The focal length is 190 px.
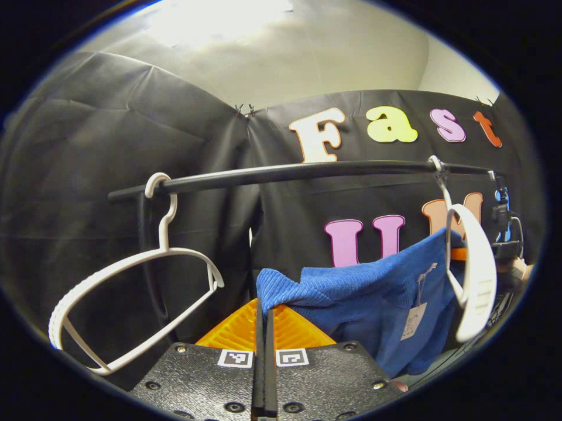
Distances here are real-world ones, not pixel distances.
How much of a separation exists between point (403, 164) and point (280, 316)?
214mm

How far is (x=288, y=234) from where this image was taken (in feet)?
2.628

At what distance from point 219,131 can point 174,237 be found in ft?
1.797

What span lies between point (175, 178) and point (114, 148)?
0.223 m

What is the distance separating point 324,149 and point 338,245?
0.455 metres

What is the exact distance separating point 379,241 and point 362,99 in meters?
0.750

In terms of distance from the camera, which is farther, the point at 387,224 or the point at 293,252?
the point at 293,252

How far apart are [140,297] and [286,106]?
44.26 inches

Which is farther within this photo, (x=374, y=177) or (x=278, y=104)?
(x=278, y=104)

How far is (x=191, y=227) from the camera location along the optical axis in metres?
0.525

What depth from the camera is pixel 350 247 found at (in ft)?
2.221

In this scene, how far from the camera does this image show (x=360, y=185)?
0.674 metres

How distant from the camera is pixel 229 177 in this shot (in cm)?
16.7

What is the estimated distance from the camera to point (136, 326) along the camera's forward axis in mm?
281

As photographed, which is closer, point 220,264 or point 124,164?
point 124,164

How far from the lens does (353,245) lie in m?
0.671

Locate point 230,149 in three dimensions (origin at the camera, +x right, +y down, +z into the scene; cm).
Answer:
(-21.6, -30.6, 76.6)

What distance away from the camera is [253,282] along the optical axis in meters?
0.806

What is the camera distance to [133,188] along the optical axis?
0.520 ft

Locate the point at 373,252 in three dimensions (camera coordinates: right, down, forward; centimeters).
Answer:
(35.3, 17.8, 63.0)

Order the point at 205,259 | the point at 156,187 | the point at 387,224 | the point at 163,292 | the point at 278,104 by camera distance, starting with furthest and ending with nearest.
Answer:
1. the point at 278,104
2. the point at 387,224
3. the point at 163,292
4. the point at 205,259
5. the point at 156,187

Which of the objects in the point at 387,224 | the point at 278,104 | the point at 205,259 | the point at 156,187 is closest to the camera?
the point at 156,187

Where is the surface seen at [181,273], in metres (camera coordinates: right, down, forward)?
(-0.285, 0.210, 0.461)
